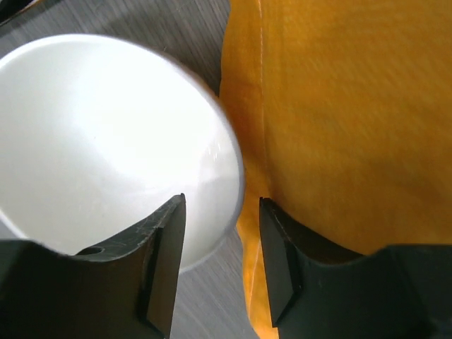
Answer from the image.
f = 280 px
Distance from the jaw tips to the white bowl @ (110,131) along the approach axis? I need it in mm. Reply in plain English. I'd say 28 millimetres.
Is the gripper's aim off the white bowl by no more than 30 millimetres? No.
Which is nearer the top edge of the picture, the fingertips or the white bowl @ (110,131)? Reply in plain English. The white bowl @ (110,131) is closer to the top edge than the fingertips.
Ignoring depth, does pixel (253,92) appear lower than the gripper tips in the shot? No.
